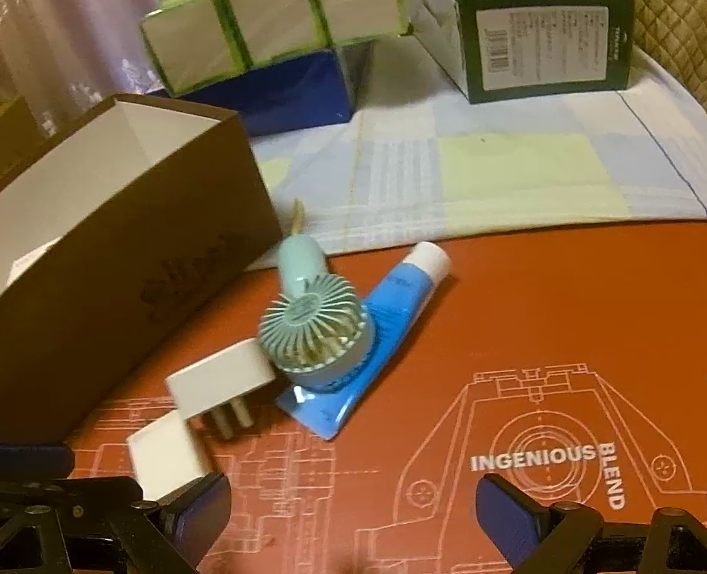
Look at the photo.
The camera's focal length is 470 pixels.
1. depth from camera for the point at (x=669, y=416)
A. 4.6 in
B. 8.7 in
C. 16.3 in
B. 8.7 in
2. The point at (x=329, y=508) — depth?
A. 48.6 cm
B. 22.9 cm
B. 22.9 cm
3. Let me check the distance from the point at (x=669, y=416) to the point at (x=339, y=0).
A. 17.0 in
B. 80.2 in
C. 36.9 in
A. 17.0 in
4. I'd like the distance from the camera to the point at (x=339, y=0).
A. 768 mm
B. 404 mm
B. 404 mm
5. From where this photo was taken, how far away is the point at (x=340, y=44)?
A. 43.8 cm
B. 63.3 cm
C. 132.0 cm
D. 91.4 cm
A. 43.8 cm
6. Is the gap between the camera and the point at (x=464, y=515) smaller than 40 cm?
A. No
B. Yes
B. Yes
